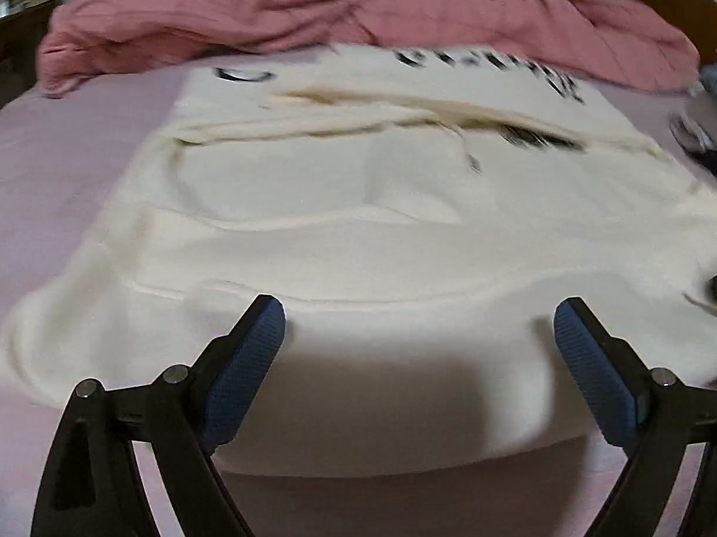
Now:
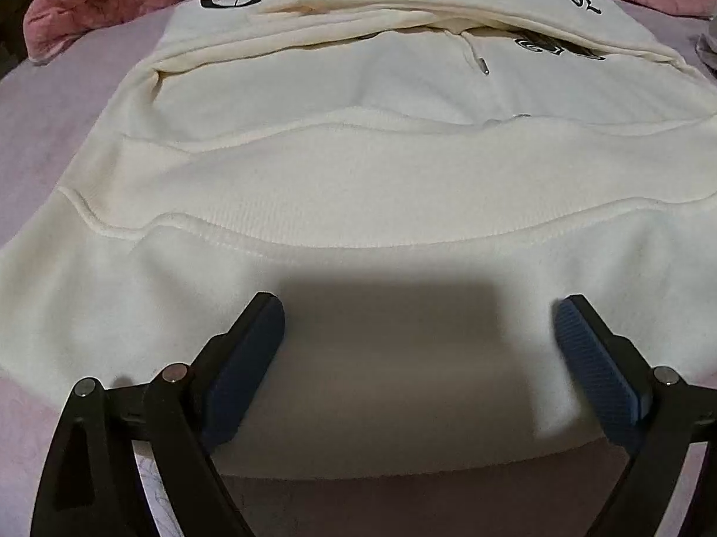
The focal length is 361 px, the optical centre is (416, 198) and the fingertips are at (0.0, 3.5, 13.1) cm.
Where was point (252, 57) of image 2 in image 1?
[266, 139]
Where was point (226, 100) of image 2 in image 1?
[244, 179]
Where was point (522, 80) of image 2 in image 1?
[508, 176]
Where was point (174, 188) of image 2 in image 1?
[207, 257]
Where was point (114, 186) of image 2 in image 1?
[148, 248]
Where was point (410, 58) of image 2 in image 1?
[409, 154]
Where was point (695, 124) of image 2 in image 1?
[664, 210]
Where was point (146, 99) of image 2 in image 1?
[169, 167]
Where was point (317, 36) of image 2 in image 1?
[326, 125]
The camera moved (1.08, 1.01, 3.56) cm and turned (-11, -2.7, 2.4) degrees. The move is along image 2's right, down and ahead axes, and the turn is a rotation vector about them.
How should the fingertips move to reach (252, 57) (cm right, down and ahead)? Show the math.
Match in image 1: (266, 139)
Lens distortion: too large to triangulate
Depth ≈ 26.0 cm
Right of the camera ≈ -13.5 cm
Down from the camera ≈ -11.7 cm
Offset = (right, down, depth) − fingertips = (-13.5, -11.7, 26.0) − (0.0, 3.5, 13.1) = (-13.5, -15.2, 12.9) cm
Between the fingers? no
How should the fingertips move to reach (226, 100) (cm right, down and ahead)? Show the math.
Match in image 1: (244, 179)
Lens distortion: too large to triangulate
Depth ≈ 20.9 cm
Right of the camera ≈ -12.6 cm
Down from the camera ≈ -6.5 cm
Offset = (right, down, depth) − fingertips = (-12.6, -6.5, 20.9) − (0.0, 3.5, 13.1) = (-12.6, -10.0, 7.8) cm
Between the fingers? no
